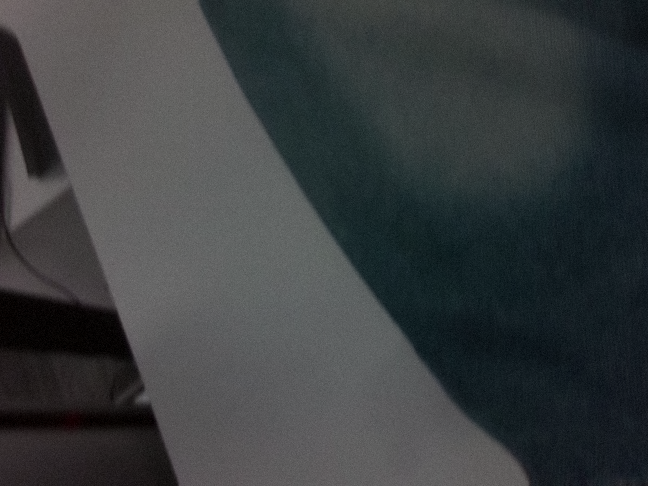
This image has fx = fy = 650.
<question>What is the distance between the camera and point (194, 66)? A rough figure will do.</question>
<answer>Approx. 0.31 m.</answer>
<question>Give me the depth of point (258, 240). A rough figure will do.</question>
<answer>Approx. 0.27 m.</answer>
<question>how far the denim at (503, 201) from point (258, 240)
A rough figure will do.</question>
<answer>Approx. 0.10 m.</answer>
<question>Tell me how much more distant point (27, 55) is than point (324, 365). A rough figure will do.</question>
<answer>Approx. 0.14 m.</answer>
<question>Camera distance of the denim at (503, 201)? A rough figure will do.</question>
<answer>Approx. 0.22 m.</answer>
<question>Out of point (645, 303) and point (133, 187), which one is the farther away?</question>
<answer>Point (133, 187).</answer>
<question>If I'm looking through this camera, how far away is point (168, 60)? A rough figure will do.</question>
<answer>Approx. 0.32 m.</answer>
